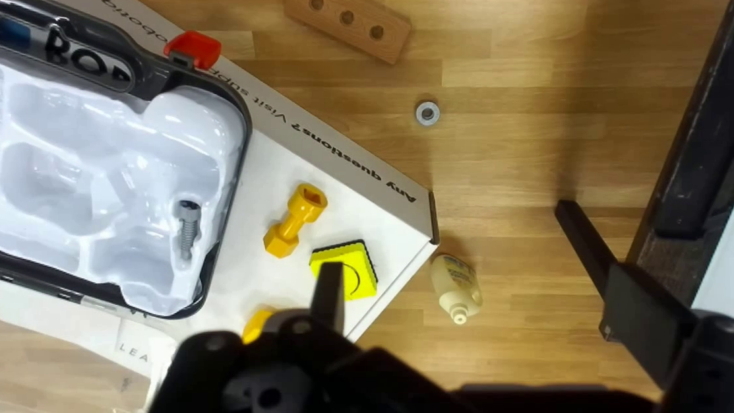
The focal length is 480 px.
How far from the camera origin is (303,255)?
17.88 inches

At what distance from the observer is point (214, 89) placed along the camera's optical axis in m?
0.354

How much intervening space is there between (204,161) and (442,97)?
242mm

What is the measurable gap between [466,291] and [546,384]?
0.864ft

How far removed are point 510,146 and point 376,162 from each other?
141mm

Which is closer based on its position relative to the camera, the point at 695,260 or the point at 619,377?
the point at 695,260

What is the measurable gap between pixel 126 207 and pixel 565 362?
55.4 centimetres

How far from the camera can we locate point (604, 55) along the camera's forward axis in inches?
17.80

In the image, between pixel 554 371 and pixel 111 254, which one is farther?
pixel 554 371

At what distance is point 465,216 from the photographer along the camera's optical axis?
1.790 feet

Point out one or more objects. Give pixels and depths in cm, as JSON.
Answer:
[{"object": "grey screw", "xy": [188, 227], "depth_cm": 39.1}]

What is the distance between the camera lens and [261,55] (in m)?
0.484

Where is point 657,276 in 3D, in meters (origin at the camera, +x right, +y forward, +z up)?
(0.202, 0.326, -0.048)

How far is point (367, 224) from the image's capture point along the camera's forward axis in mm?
432

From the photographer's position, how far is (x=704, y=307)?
33.6 cm

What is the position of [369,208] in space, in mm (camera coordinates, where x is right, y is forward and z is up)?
(3, 425, -2)

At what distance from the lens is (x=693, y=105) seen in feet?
0.936

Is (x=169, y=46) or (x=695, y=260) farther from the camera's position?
(x=169, y=46)
